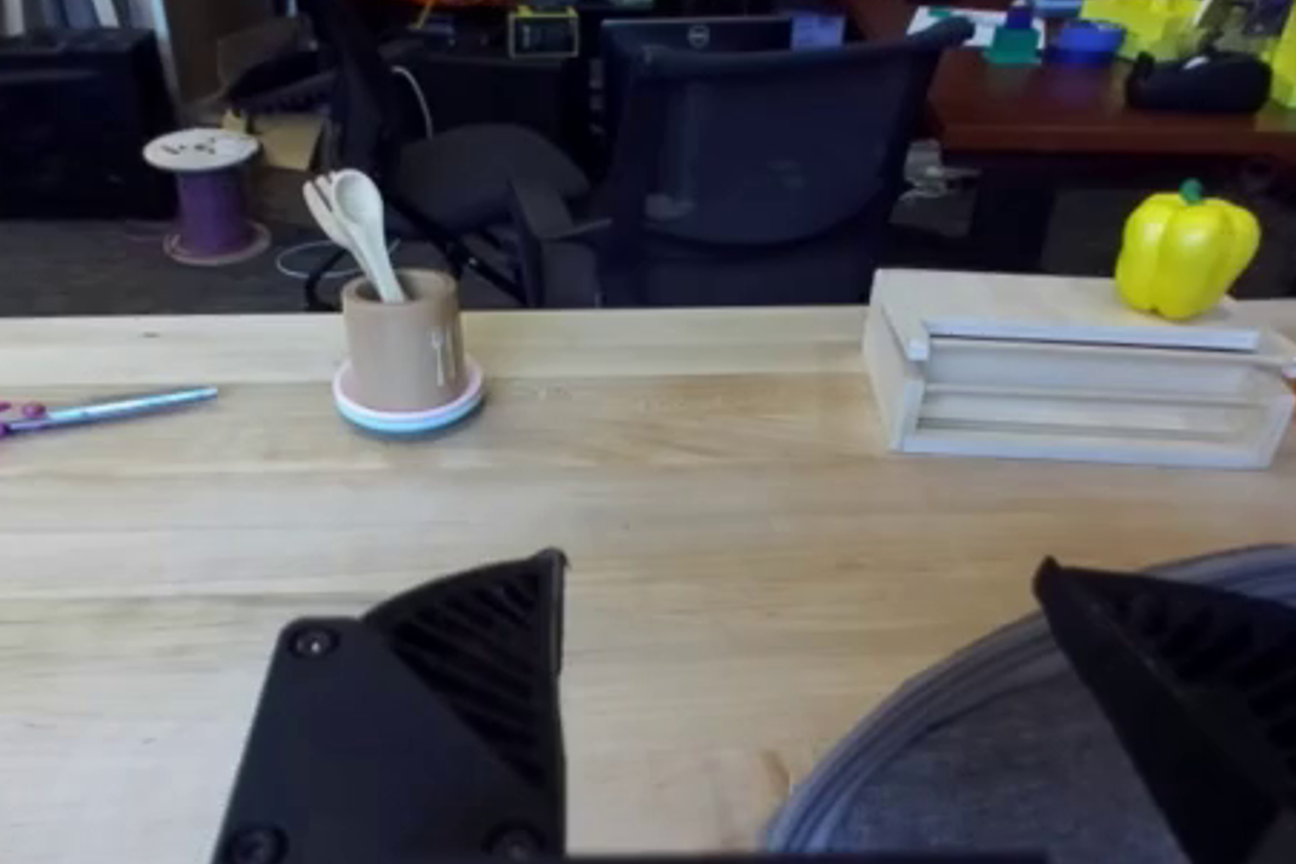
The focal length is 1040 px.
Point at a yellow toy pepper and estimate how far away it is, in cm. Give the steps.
Position in the image: (1191, 236)
Opposite edges: (1129, 223), (1232, 284)
Size in the image = √((1232 − 1129)² + (284 − 223)²) = 120 px
True size ≈ 5.6 cm
Distance = focal length × true size ÷ size in the image = 1040 × 5.6 ÷ 120 = 48.5 cm
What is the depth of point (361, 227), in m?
0.500
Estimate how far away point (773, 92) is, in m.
1.254
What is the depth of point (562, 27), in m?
2.252
